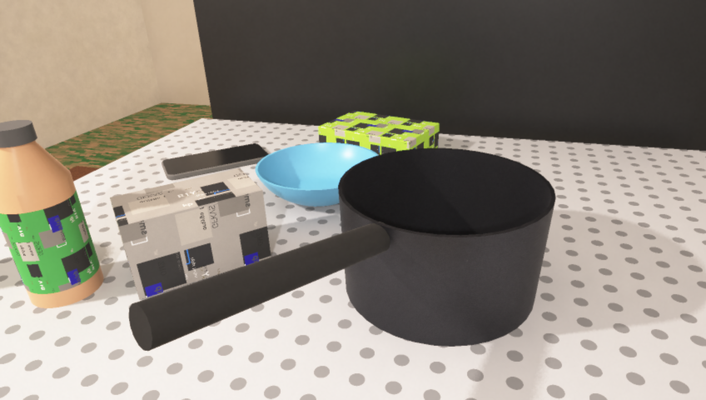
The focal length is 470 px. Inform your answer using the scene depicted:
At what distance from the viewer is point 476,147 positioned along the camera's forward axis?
0.728 meters

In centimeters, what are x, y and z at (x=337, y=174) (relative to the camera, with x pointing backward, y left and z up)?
(-63.1, 2.1, 3.4)

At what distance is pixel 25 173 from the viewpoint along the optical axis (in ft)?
1.191

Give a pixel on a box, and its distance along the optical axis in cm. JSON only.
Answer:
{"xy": [191, 230], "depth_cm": 41.3}

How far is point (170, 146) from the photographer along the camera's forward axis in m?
0.780

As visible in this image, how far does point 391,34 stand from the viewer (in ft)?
2.623

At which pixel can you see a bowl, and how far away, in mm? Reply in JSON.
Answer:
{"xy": [310, 171], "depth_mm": 636}

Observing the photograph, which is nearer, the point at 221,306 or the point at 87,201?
the point at 221,306

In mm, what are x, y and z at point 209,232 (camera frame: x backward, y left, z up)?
(-422, 128, -29)

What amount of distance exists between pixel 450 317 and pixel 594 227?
25.4 centimetres

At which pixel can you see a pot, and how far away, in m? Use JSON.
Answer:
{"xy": [408, 264], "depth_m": 0.326}

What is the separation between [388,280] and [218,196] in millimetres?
178

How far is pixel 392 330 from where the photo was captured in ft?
1.184

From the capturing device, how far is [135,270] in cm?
40.0

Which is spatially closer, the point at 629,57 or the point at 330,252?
the point at 330,252

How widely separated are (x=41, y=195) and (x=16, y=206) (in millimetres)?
19

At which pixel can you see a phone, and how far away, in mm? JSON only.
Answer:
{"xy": [212, 161], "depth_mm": 688}

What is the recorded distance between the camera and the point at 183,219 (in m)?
0.405

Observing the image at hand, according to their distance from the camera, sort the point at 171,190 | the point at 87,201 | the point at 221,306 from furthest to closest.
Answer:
the point at 87,201 > the point at 171,190 > the point at 221,306

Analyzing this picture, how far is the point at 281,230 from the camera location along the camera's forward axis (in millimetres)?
515

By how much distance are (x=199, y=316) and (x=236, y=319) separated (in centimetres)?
17.5
